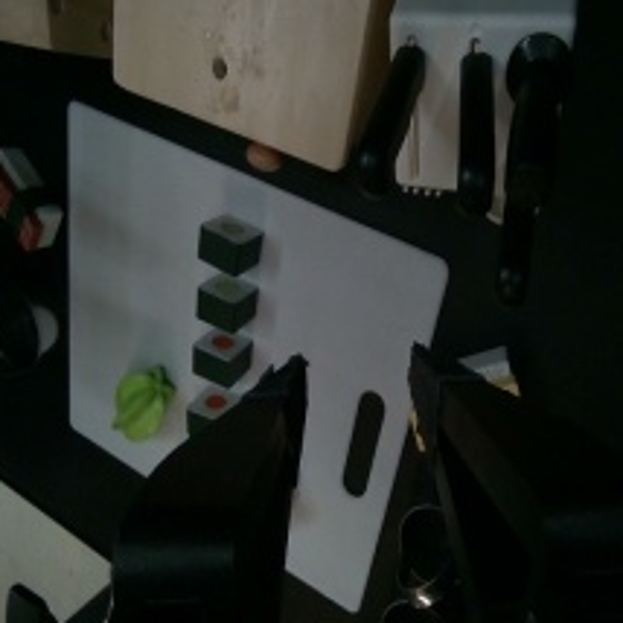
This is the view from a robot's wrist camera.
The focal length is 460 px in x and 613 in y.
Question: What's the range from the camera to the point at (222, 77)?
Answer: Roughly 25.4 cm from the viewpoint.

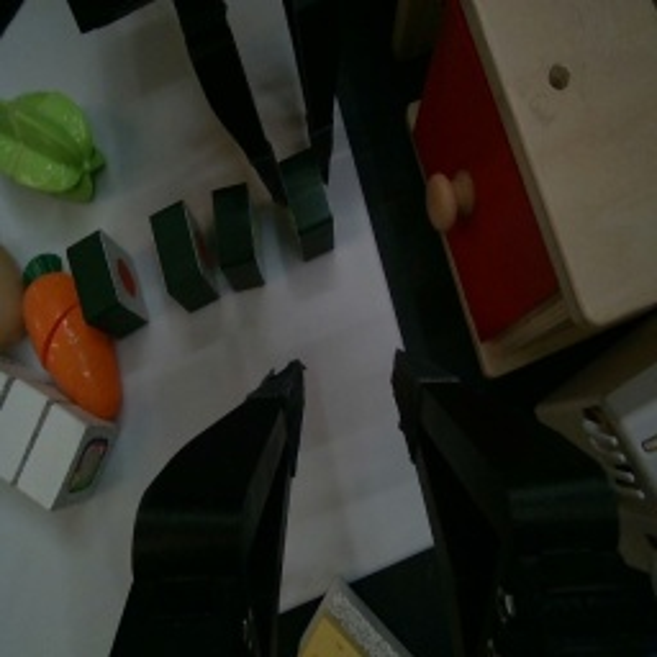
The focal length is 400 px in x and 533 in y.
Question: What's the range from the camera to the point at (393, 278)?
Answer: Roughly 25.9 cm from the viewpoint.

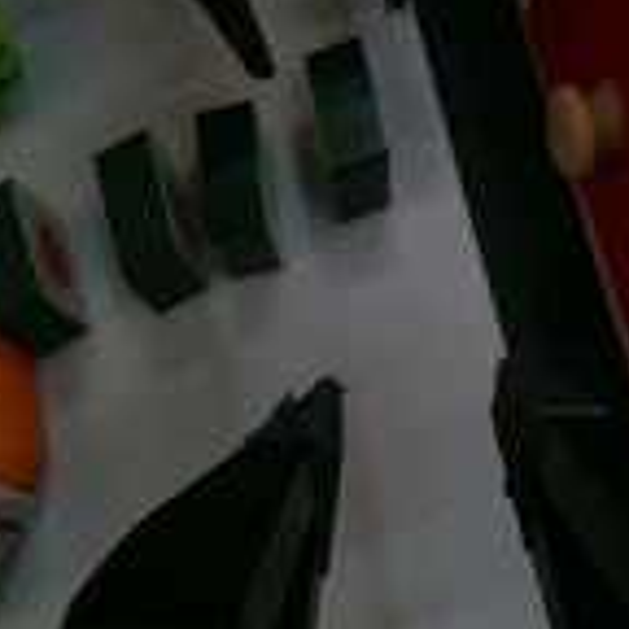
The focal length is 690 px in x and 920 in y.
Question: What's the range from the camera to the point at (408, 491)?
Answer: Roughly 24.5 cm from the viewpoint.

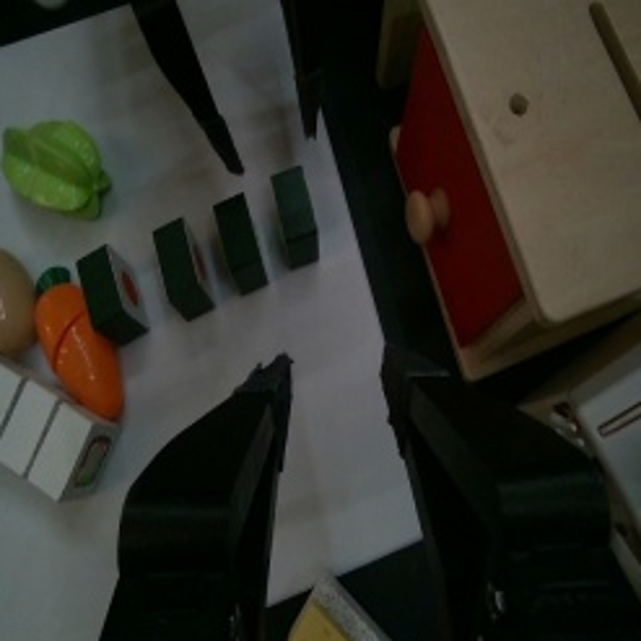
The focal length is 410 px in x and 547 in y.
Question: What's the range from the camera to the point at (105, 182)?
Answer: Roughly 29.0 cm from the viewpoint.

